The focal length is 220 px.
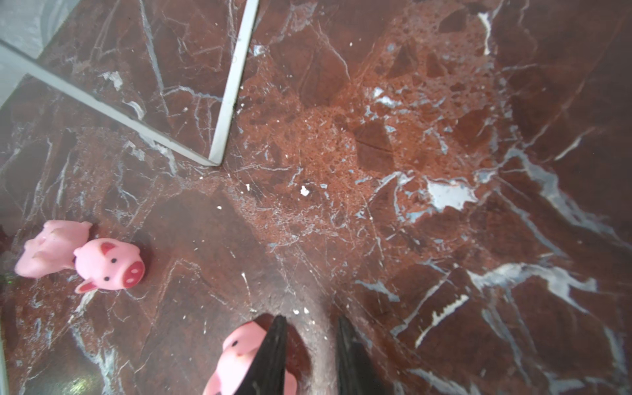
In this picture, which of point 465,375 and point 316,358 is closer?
point 465,375

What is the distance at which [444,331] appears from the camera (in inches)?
3.97

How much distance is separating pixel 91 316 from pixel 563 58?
34.3cm

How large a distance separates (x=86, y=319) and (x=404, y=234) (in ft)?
0.812

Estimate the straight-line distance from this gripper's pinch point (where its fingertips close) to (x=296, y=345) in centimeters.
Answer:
3.6

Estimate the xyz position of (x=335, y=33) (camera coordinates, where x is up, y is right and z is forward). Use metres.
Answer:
(0.111, 0.020, 0.160)

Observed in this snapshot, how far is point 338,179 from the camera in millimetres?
134

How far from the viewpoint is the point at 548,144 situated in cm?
10.4

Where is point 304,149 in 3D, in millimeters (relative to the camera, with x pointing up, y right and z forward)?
(31, -2, 147)

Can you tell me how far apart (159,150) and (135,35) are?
0.163m

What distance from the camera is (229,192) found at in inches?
6.28

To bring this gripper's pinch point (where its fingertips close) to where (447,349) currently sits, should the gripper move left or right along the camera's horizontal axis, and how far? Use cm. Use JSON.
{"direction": "right", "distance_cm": 6.3}

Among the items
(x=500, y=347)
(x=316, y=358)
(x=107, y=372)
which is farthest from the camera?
(x=107, y=372)

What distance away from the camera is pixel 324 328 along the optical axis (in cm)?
11.8

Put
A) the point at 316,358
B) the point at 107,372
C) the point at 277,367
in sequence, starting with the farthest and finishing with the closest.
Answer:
the point at 107,372 > the point at 316,358 > the point at 277,367

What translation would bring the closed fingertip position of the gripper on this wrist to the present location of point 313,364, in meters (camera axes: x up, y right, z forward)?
(-0.030, 0.004, 0.021)

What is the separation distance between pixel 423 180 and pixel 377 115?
0.046 m

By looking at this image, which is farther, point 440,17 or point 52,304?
point 52,304

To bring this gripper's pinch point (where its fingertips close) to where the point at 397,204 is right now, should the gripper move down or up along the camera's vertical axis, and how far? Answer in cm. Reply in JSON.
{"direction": "up", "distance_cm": 4.8}

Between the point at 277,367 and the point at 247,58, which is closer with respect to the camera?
the point at 277,367

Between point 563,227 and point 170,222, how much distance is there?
230mm

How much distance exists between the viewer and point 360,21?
0.508 feet

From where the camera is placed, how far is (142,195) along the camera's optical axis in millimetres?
190

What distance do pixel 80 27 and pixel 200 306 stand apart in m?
0.420

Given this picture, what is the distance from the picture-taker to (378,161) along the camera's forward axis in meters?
0.129

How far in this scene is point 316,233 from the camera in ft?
0.431

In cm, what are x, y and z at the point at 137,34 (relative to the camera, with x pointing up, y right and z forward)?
(17.6, -19.4, 25.5)
